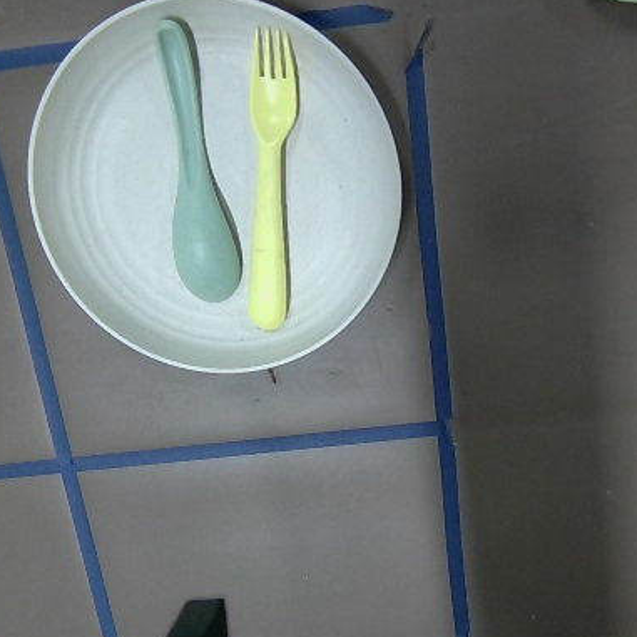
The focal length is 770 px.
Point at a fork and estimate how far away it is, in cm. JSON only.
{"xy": [273, 84], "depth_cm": 41.1}
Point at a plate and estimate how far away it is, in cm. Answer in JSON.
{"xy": [102, 166], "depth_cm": 43.5}
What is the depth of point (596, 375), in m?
0.468
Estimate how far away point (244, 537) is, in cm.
50.1
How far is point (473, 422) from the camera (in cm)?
47.7
